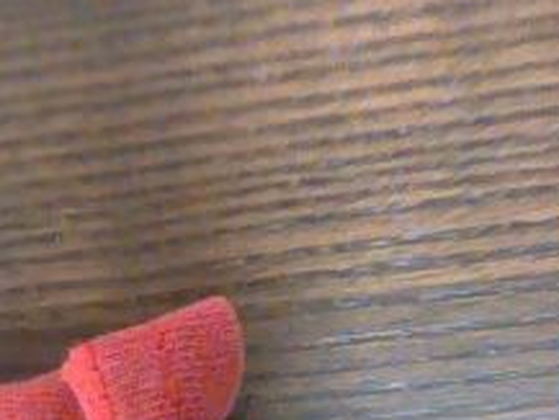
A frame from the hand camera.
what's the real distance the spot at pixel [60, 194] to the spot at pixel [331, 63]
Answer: 39mm
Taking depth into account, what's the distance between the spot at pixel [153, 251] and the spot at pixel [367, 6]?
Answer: 42mm
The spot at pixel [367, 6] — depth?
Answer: 110mm
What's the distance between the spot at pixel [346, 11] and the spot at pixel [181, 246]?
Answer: 37mm
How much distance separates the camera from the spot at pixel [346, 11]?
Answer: 109mm
